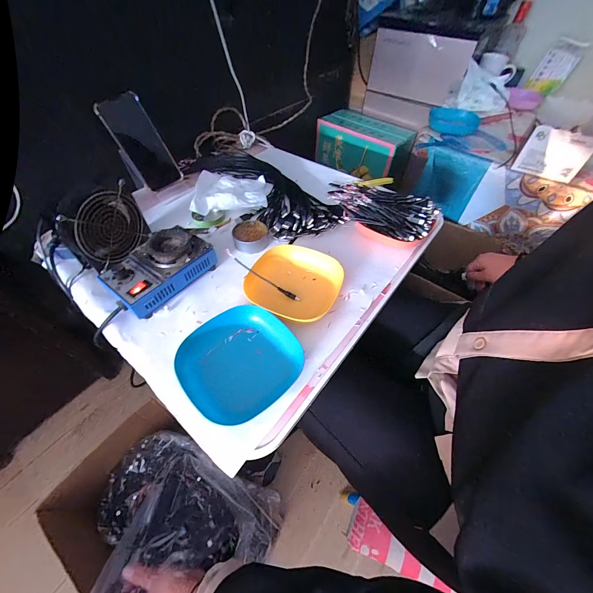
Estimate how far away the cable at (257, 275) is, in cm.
42.2
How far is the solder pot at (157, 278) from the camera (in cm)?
42.6
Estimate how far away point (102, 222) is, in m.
0.413
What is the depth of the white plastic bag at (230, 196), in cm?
57.4
